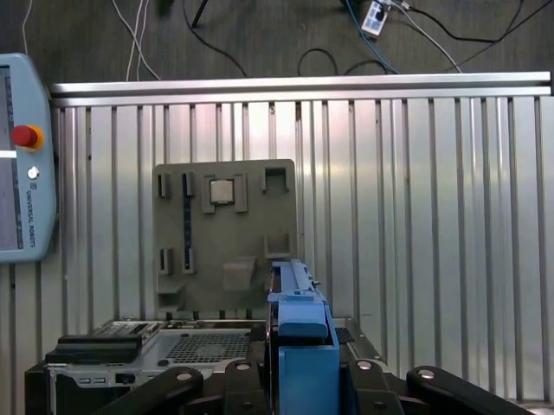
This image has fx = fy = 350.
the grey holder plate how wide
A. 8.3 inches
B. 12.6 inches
A.
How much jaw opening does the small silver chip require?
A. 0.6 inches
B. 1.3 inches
B.
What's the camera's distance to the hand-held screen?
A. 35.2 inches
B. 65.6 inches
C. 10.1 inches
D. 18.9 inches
D.
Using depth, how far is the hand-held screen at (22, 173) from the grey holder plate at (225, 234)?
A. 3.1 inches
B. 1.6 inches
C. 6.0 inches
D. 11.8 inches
D.
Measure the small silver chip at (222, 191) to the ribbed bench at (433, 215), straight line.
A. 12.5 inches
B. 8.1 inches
A.
